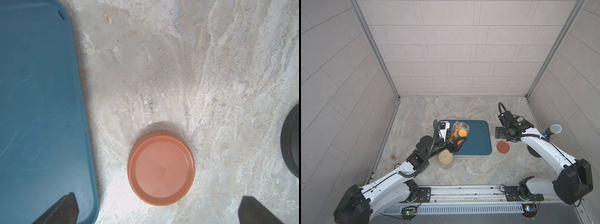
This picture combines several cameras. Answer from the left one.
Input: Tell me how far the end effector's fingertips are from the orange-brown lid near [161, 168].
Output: 0.114 m.
